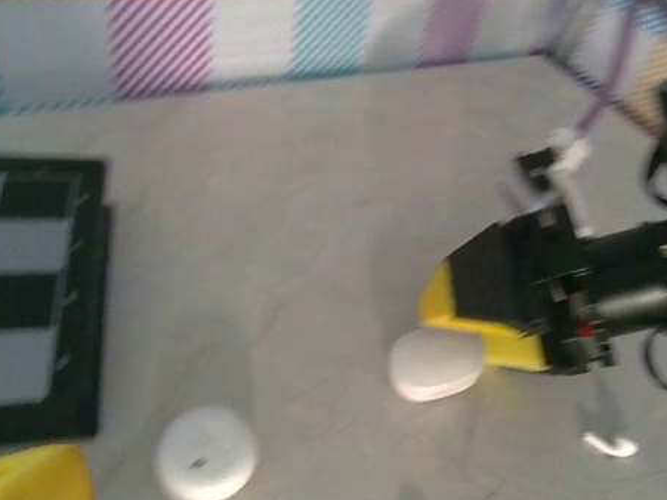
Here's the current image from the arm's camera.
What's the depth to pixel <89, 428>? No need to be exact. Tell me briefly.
Around 302 mm.

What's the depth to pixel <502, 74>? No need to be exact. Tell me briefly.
Around 709 mm.

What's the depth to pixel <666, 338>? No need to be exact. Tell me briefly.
Around 431 mm.

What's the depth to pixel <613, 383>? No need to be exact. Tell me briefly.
Around 390 mm.

